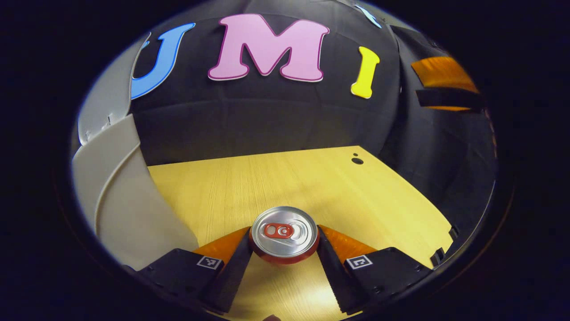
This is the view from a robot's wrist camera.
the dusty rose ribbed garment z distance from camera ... Not in this picture
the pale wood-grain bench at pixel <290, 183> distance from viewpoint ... 457 mm
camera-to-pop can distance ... 110 mm
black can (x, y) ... Black can not found
